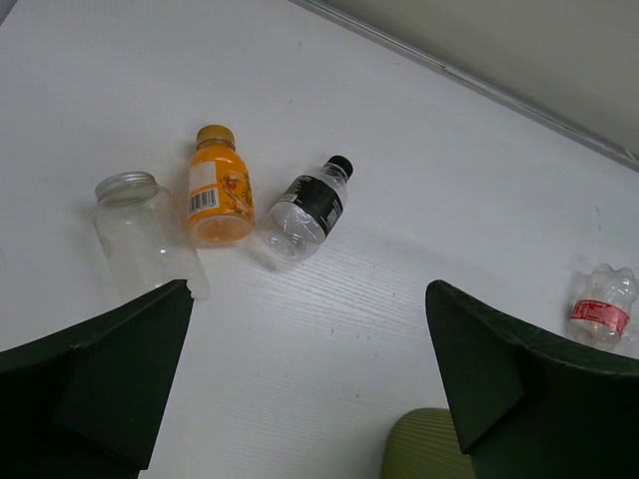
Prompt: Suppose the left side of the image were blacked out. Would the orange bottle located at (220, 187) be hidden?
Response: yes

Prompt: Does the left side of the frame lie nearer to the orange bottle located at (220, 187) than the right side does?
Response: yes

